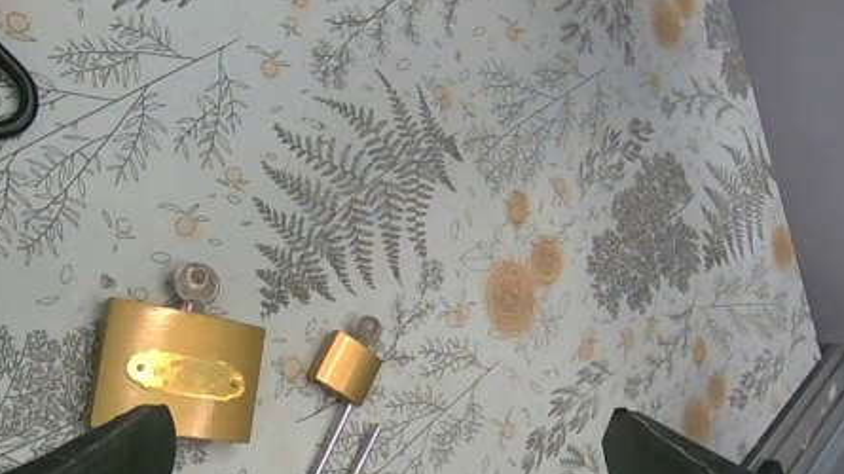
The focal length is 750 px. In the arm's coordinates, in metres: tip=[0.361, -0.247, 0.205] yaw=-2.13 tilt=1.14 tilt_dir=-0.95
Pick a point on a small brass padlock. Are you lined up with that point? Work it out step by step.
Small brass padlock: at (346, 372)
Where the gripper would land if it went straight down: (91, 424)
Gap right in the picture ≈ 0.111 m
Gap up in the picture ≈ 0.027 m
Picture right, in the arm's axes = (cos(yaw), sin(yaw)) = (cos(-2.13), sin(-2.13)) = (-0.531, -0.848)
Picture up, in the arm's axes = (-sin(yaw), cos(yaw)) = (0.848, -0.531)
Move = gap right · picture right + gap up · picture up = 0.111 · (-0.531, -0.848) + 0.027 · (0.848, -0.531) = (-0.036, -0.108) m
New position = tip + move = (0.361, -0.247) + (-0.036, -0.108) = (0.325, -0.355) m
Length of the move = √((-0.036)² + (-0.108)²) = 0.114 m
Lined up (within 0.02 m)? 0.114 ≥ 0.02, so no
